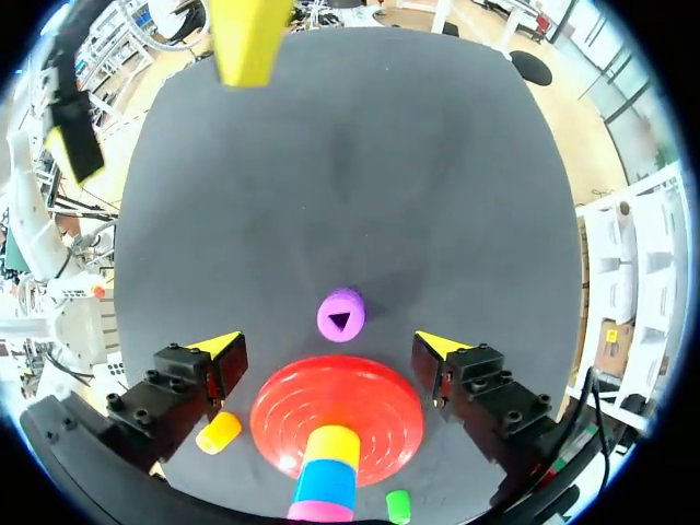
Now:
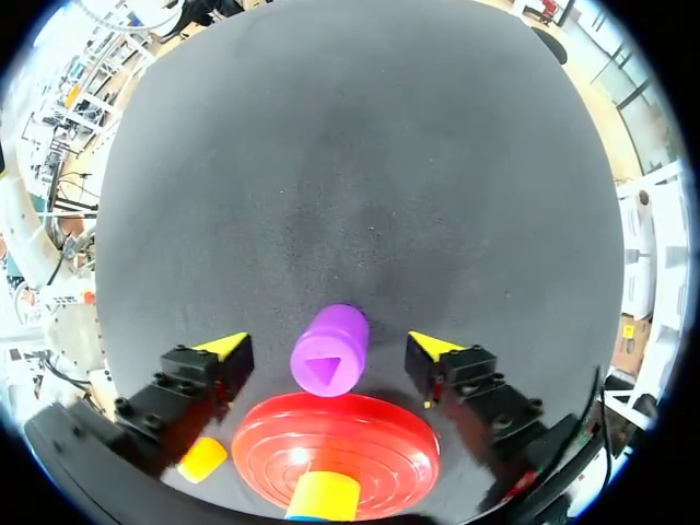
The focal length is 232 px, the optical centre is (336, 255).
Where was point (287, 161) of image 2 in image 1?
[296, 176]
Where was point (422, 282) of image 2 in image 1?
[405, 275]
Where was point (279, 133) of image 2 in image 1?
[289, 152]
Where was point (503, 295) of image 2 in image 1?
[473, 287]
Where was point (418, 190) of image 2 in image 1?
[402, 203]
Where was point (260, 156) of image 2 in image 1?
[273, 171]
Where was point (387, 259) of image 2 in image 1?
[377, 257]
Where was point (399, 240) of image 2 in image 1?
[387, 242]
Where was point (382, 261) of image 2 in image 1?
[373, 259]
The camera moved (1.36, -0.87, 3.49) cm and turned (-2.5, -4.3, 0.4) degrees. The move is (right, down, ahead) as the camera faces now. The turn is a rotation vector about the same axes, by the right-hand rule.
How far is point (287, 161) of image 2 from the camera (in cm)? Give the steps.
In image 1: (296, 176)
Lens distortion: too large to triangulate
Depth by eye ≈ 14.9 cm
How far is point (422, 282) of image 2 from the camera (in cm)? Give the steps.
In image 1: (405, 275)
Lens distortion: small
With the camera's turn undone = (405, 275) rotated by (2.5, 4.3, -0.4) degrees = (424, 265)
Shift in y = 265 - 282 = -17 px
Pixels from centre = 265 - 255 = 10 px
Depth = (focal length · move down - pixels from centre · move ahead) / shift = (232 · (-0.87) - 10 · 3.49) / (-17) = (-201.84 - 34.9) / (-17) = -236.74 / (-17) = 13.9 cm
